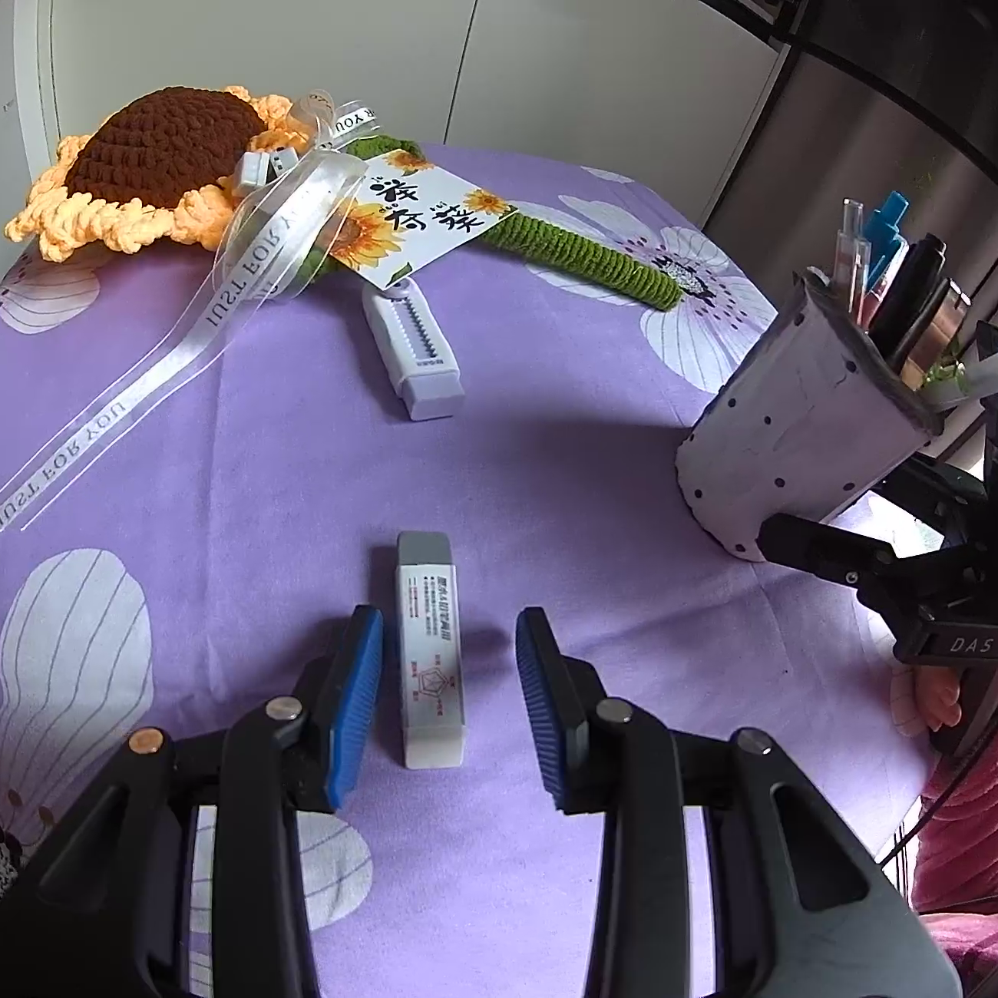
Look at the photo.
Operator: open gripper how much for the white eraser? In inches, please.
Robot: 0.6 in
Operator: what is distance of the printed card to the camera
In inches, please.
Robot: 7.9 in
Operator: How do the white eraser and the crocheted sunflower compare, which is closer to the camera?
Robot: the white eraser
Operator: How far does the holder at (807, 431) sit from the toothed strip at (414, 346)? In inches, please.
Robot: 5.6 in
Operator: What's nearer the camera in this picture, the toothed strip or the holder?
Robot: the holder
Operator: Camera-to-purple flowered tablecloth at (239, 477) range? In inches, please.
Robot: 5.6 in
